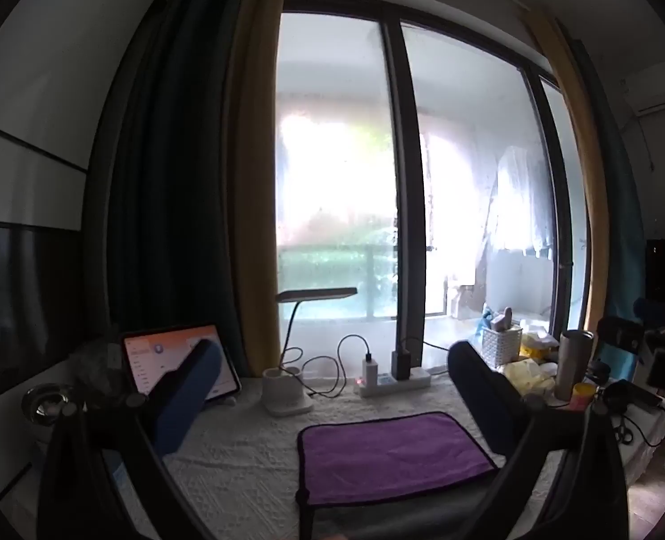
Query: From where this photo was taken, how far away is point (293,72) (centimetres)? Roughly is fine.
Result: 74 cm.
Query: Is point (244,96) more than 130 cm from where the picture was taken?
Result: No.
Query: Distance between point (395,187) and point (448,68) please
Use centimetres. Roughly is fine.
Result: 63 cm.
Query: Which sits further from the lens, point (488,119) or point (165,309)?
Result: Point (488,119).
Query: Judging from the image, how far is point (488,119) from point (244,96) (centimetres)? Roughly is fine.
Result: 93 cm.
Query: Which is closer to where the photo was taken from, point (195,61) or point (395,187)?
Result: Point (195,61).
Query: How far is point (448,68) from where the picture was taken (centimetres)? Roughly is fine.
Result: 82 cm.
